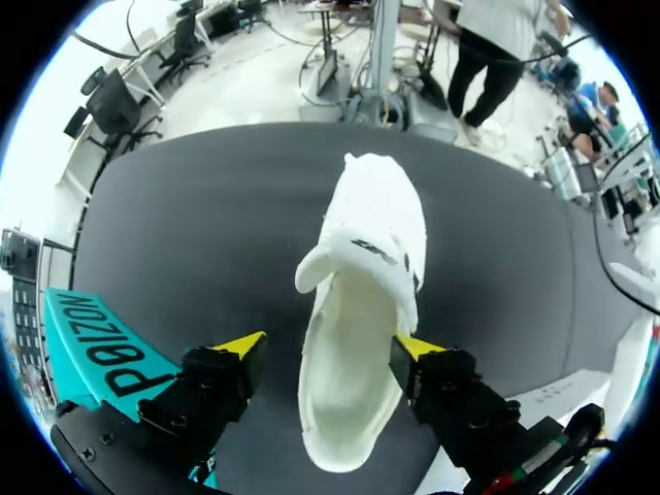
Find the distance between the spot at pixel column 259, row 168 and the camera.
(A) 275 millimeters (B) 136 millimeters (C) 67 millimeters
(A)
I need to know which is nearer the camera, the spot at pixel column 453, row 255 or the spot at pixel column 410, row 100.
(A) the spot at pixel column 453, row 255 (B) the spot at pixel column 410, row 100
(A)
At what distance from the camera does the spot at pixel column 377, row 73 appear?
(A) 1145 millimeters (B) 684 millimeters
(B)
Could you estimate how far the spot at pixel column 307, row 309 is from the camera?
(A) 434 millimeters (B) 231 millimeters
(B)
